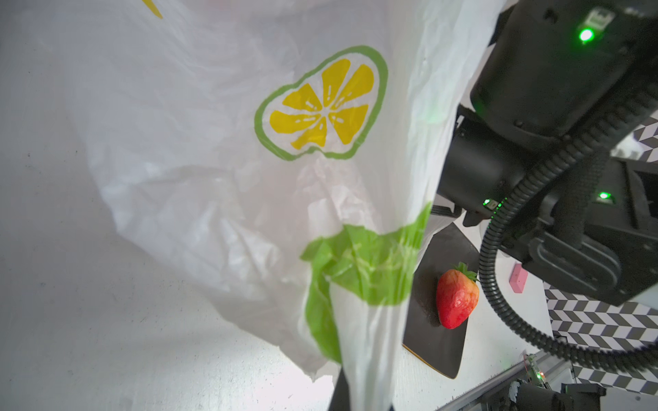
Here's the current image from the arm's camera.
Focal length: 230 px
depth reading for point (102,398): 0.158 meters
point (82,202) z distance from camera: 0.171 meters
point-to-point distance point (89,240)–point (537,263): 0.313 meters
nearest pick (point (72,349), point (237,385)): point (72,349)
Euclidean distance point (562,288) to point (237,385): 0.259 meters
